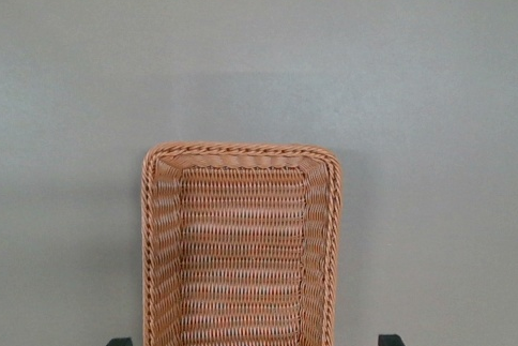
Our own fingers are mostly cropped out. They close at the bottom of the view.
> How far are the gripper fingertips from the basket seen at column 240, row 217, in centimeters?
41.2 centimetres from the fingertips.
